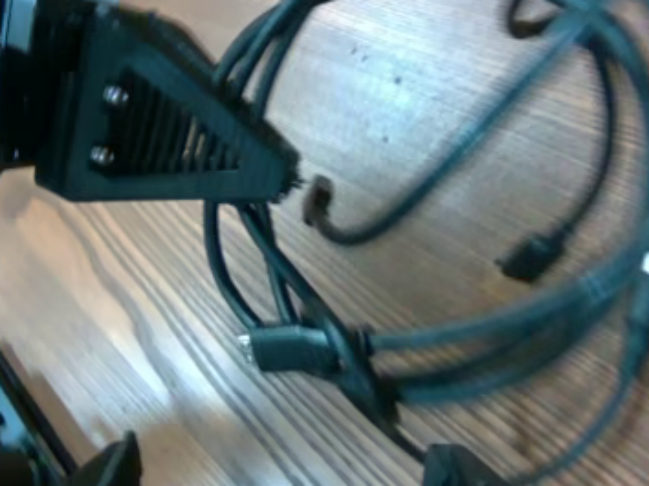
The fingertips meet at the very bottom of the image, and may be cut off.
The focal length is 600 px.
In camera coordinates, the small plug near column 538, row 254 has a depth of 29.3 centimeters.
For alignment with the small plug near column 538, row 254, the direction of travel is right.
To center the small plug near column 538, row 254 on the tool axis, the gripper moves 12.1 centimeters to the right and 5.1 centimeters down.
